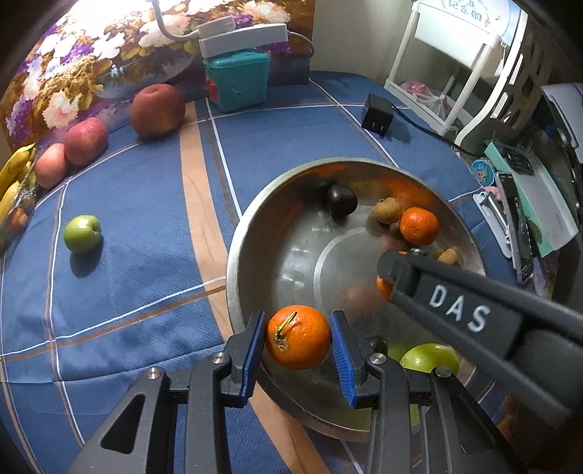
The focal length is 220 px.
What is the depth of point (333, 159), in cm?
18.3
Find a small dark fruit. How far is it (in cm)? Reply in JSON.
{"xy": [341, 199], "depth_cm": 18.1}
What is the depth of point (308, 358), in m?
0.102
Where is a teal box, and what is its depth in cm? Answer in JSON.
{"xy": [237, 74], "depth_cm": 20.4}
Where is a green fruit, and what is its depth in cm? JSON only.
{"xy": [423, 357], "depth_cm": 12.5}
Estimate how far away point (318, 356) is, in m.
0.105
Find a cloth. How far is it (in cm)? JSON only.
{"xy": [136, 295], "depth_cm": 14.4}
